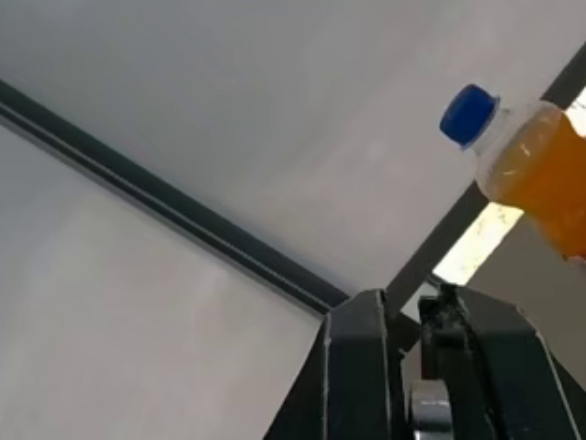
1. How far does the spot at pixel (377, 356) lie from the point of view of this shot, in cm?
It's about 7.6 centimetres away.
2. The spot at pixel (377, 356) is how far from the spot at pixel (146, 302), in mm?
About 788 millimetres, straight-line.
